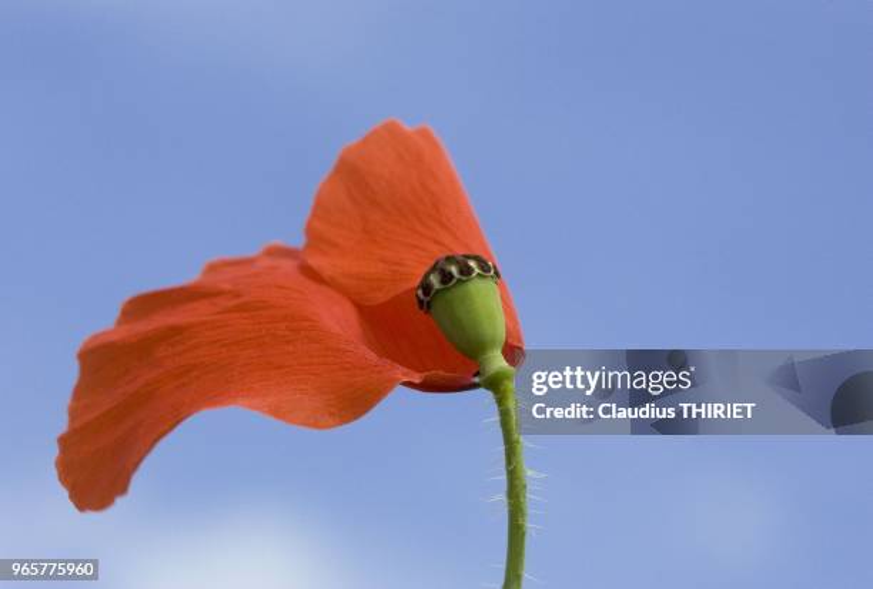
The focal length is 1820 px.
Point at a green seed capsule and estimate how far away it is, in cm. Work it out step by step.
Location: (470, 313)
Edges: (444, 257), (504, 387)
Apparent size = sqrt((504 - 444)^2 + (387 - 257)^2) = 143 px
Real size ≈ 1.5 cm
Distance from the camera = focal length * real size / apparent size = 1820 * 1.5 / 143 = 19.1 cm
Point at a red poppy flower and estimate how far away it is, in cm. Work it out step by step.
Location: (288, 318)
Edges: (57, 459), (472, 211)
Apparent size = sqrt((472 - 57)^2 + (459 - 211)^2) = 483 px
Real size ≈ 5.1 cm
Distance from the camera = focal length * real size / apparent size = 1820 * 5.1 / 483 = 19.2 cm
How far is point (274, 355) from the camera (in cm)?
19.0
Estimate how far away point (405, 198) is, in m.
0.20
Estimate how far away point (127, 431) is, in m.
0.19
